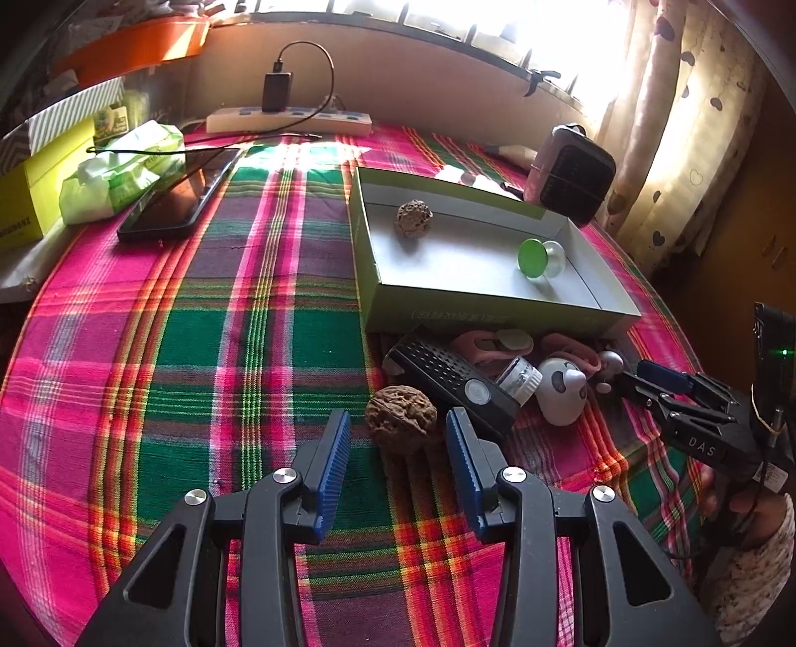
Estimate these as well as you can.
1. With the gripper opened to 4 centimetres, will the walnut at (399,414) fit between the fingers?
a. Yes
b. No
a
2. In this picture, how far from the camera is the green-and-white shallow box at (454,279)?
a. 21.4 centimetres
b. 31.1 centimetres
a
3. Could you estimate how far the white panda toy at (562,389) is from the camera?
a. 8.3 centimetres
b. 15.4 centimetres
b
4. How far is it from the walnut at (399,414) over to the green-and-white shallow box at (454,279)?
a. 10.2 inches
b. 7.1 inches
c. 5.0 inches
c
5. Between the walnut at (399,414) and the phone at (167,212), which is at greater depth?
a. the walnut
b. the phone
b
